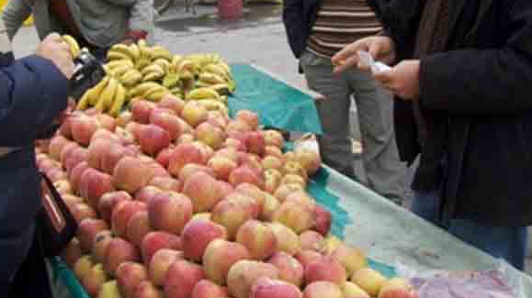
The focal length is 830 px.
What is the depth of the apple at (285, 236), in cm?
246.5
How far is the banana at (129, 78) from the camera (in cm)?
425.0
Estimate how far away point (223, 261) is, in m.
2.31
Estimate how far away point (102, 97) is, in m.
4.09
